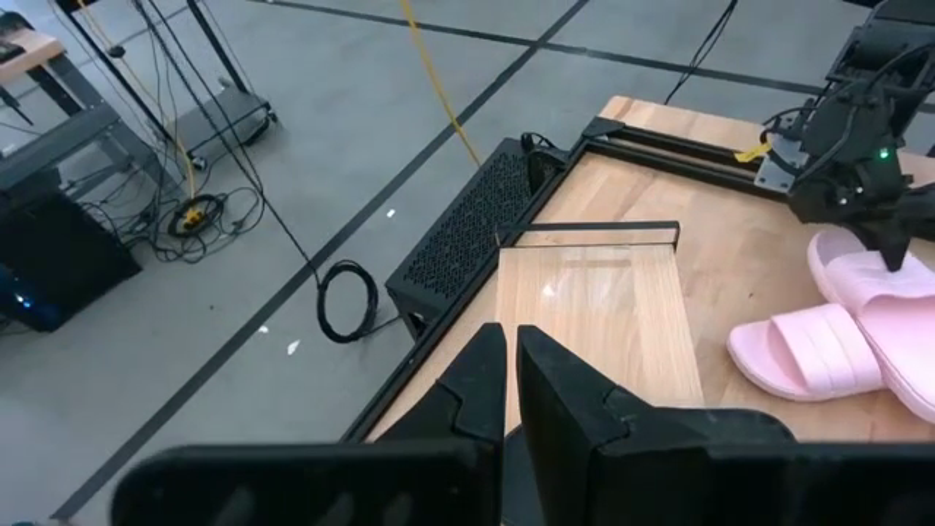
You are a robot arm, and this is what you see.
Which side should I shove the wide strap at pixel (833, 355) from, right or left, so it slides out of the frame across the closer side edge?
left
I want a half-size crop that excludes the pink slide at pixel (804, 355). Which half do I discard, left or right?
right
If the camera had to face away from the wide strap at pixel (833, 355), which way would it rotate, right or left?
left
